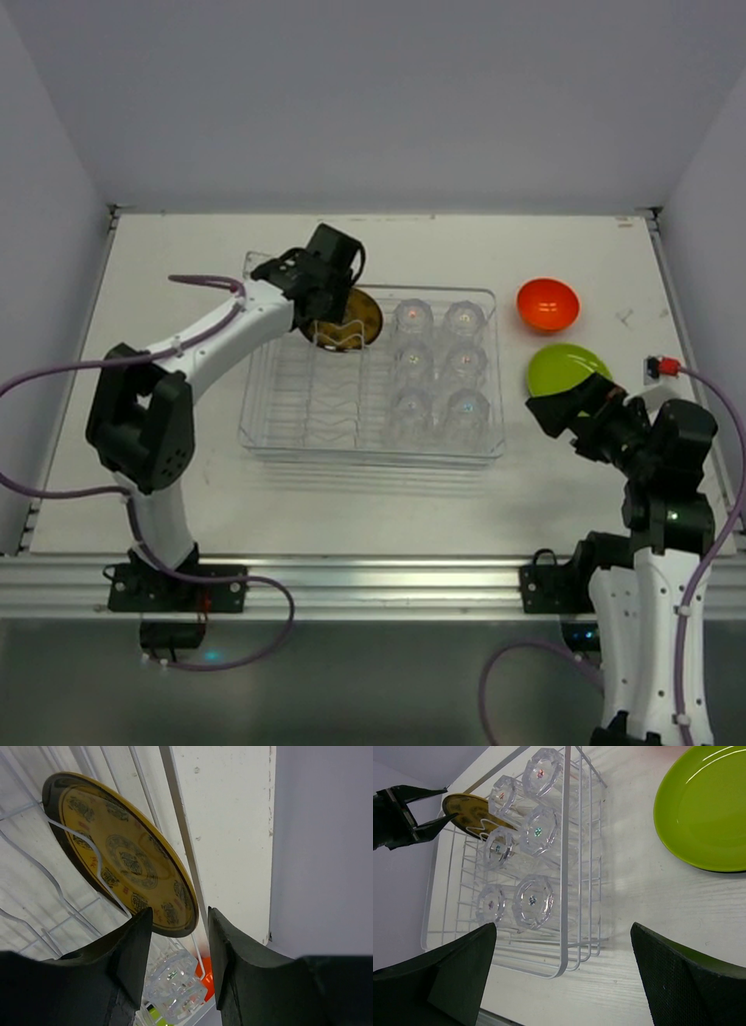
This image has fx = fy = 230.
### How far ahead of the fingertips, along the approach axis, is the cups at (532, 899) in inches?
3.1

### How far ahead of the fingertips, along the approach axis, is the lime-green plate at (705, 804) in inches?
5.9

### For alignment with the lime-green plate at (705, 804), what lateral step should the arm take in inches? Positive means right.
6.2

